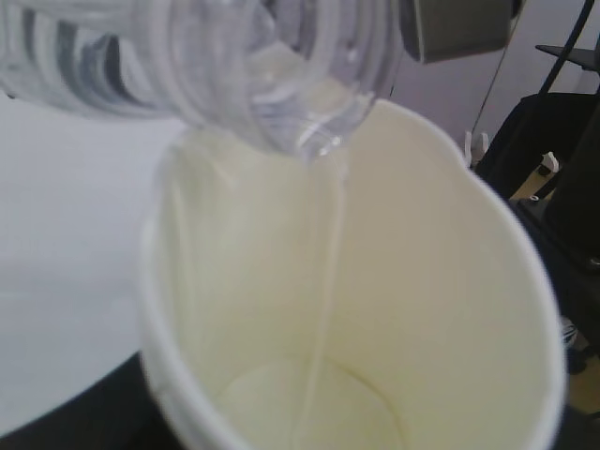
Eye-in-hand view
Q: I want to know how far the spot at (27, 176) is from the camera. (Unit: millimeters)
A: around 333 mm
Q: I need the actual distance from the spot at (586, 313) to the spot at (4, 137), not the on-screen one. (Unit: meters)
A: around 0.422 m
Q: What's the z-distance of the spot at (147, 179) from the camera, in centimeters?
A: around 35.6 cm
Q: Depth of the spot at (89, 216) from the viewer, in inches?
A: around 12.2 in
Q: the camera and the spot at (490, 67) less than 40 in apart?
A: no
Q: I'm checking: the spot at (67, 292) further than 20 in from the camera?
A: no
